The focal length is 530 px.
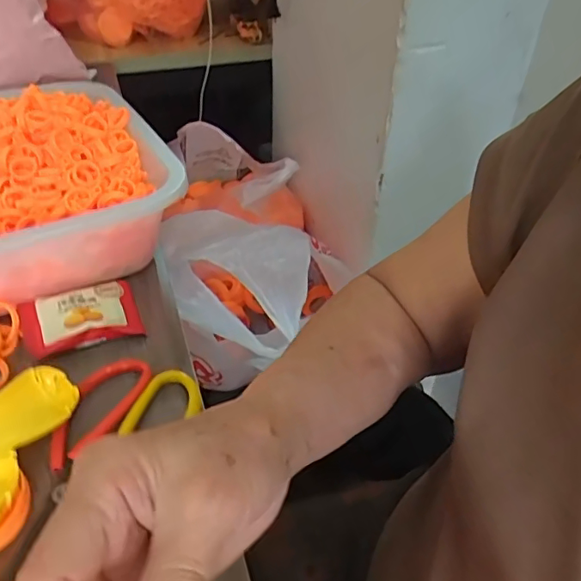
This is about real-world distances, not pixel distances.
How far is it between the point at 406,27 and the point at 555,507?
48.6 cm

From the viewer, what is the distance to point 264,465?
195 mm

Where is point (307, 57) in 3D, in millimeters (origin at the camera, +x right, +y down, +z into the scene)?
(28, -390, 893)

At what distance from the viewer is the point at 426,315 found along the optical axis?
0.33 meters

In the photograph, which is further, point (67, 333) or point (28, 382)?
point (67, 333)

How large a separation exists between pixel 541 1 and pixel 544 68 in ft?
0.25

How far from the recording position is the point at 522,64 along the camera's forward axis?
609 mm

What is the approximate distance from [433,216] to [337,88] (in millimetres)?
391

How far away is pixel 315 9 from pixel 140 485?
32.78 inches

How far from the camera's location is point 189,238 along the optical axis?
2.574 feet

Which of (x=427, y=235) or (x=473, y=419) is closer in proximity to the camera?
(x=473, y=419)

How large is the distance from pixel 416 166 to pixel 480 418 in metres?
0.46

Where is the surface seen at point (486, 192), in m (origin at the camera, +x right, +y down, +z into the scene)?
(0.103, -0.051, 0.279)

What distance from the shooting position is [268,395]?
229mm

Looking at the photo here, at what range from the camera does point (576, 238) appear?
0.22 m

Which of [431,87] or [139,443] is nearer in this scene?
[139,443]

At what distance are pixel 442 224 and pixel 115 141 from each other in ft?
1.09

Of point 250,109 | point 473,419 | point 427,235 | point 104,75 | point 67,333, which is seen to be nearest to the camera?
point 473,419

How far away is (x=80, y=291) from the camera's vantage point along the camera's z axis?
0.44 metres

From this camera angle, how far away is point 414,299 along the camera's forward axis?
33.4 centimetres

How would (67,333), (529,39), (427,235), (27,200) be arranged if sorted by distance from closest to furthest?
(427,235), (67,333), (27,200), (529,39)

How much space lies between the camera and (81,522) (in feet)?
0.54

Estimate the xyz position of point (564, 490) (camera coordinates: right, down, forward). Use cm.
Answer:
(10.3, 7.5, 20.1)
